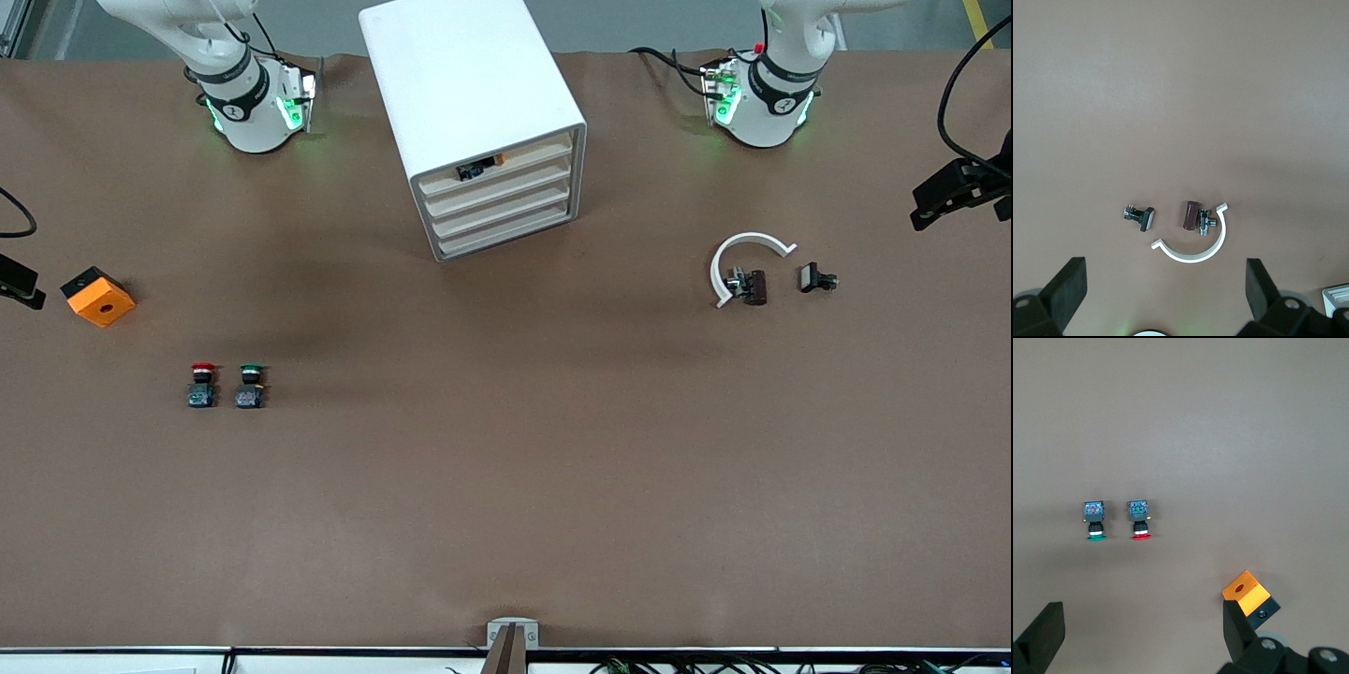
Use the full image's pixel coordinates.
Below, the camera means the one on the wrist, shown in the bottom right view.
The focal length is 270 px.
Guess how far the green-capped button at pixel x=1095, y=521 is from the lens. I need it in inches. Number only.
20.3
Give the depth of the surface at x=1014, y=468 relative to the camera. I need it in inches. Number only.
20.4
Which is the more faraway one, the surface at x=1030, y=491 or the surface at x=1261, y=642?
surface at x=1030, y=491
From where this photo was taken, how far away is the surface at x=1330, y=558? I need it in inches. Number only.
23.1
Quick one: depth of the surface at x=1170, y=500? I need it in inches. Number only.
21.7
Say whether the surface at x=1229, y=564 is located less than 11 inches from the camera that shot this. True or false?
false
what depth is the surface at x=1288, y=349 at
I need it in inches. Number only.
21.0
